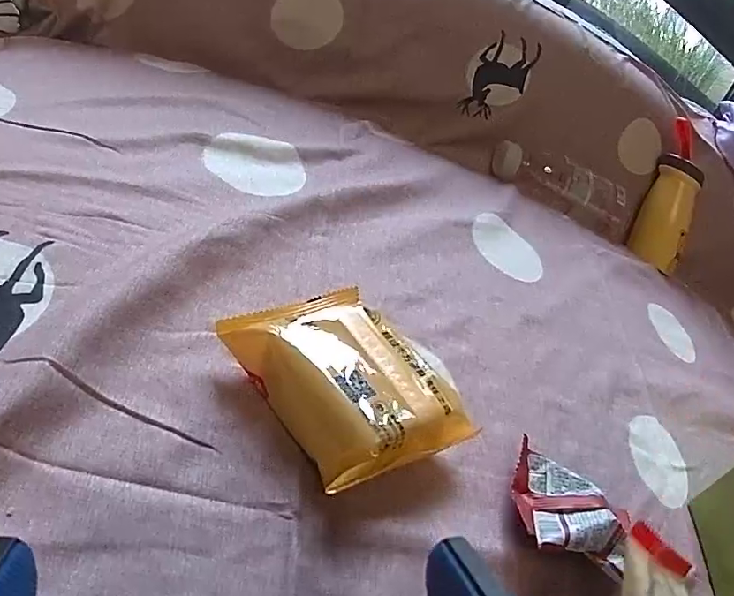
**Question:** If I'm looking through this camera, how far away is the bed near (147, 218)? Answer in a sentence.
**Answer:** That's 25.6cm.

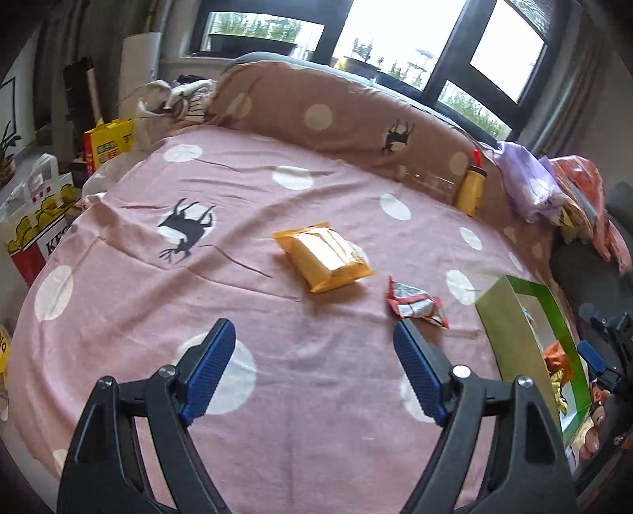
**Question:** If I'm looking through this camera, how far away is pixel (424, 201)? Answer in a sentence.
**Answer:** That's 49.2cm.

